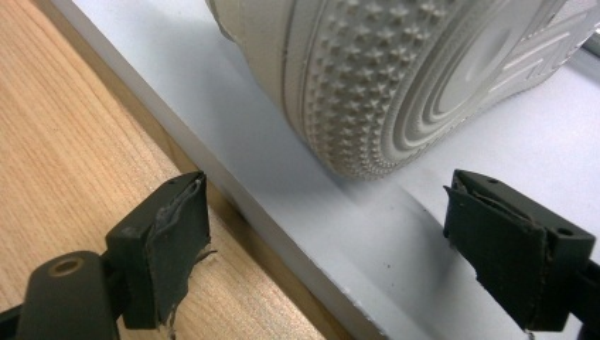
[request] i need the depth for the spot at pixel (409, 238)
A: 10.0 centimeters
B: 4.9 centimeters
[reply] A
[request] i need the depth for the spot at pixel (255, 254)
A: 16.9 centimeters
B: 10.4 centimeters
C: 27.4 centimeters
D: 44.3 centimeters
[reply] B
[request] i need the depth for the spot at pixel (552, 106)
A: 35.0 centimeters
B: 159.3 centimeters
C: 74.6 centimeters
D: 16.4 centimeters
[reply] D
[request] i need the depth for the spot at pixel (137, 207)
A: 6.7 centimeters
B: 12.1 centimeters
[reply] A
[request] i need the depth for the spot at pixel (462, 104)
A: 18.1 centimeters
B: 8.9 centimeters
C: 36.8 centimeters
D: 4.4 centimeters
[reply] B
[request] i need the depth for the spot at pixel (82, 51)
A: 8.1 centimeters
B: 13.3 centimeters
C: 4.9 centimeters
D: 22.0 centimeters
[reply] B
